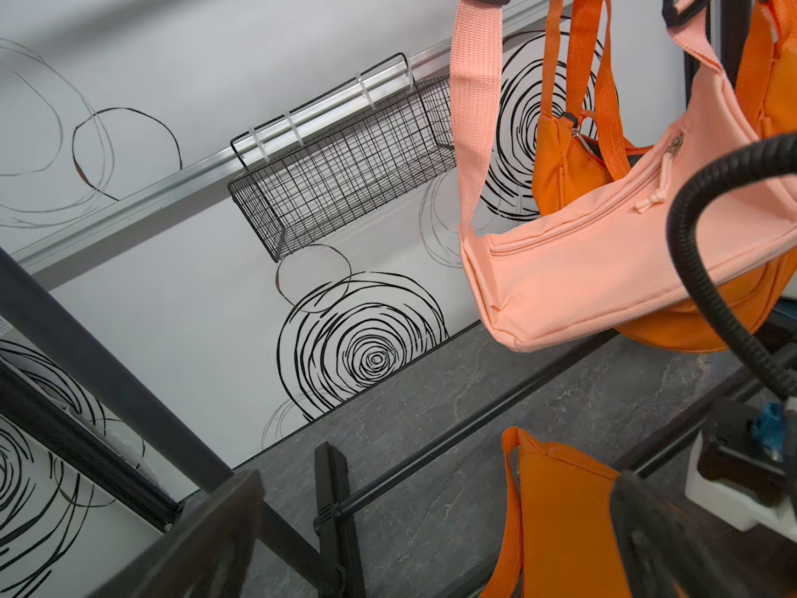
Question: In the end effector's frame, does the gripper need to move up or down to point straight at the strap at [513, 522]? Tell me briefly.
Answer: Move the gripper down.

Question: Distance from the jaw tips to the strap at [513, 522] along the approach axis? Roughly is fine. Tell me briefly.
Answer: 15 centimeters or so.

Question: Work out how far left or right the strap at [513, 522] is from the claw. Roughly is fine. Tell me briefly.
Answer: Close to 7 centimeters to the right.

